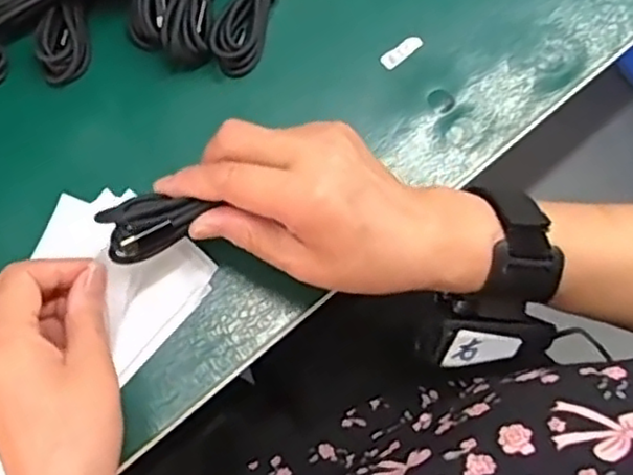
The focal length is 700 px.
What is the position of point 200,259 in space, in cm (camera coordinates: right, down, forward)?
(-6.8, 1.1, 39.7)

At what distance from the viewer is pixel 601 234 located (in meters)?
0.383

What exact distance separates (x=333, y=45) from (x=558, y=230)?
0.167m

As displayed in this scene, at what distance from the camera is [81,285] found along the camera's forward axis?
34.1 centimetres

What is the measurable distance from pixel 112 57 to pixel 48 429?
0.231 metres

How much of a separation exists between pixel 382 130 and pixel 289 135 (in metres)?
0.115

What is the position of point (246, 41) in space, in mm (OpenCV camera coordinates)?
(-44, -122, 417)

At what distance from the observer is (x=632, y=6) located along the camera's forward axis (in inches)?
18.48

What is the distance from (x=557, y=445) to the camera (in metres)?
0.267

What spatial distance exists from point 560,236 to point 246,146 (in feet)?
0.564

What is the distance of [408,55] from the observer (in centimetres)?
44.5

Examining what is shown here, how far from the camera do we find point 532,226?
358 mm

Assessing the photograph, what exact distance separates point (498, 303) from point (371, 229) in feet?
0.293

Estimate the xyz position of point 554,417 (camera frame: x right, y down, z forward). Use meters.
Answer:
(0.080, 0.061, 0.276)

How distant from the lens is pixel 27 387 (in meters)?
0.299

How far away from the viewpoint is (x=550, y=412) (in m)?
0.278

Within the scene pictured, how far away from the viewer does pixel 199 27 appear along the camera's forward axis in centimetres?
41.3
